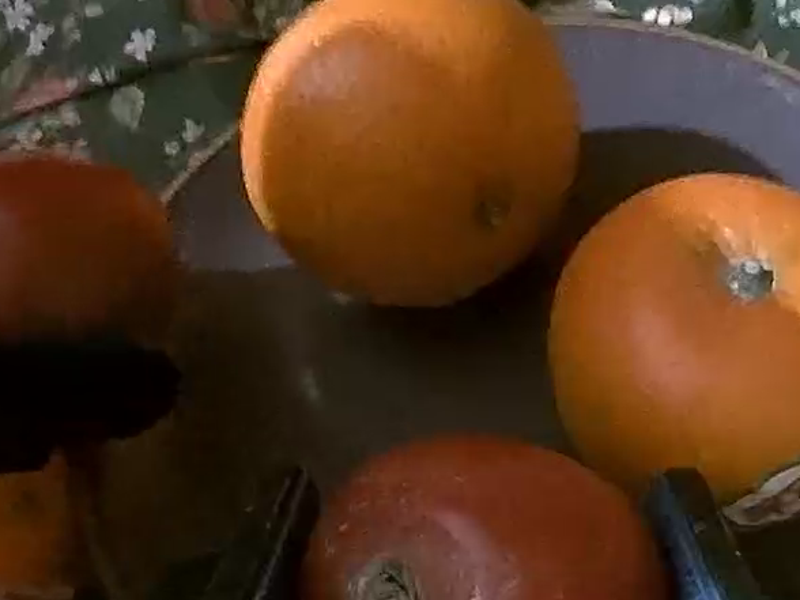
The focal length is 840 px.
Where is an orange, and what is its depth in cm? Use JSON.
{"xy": [412, 124], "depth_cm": 14.0}
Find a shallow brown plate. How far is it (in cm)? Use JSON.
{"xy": [291, 370], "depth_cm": 17.5}
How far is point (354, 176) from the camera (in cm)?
14.3
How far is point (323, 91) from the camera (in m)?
0.142
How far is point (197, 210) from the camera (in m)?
0.191
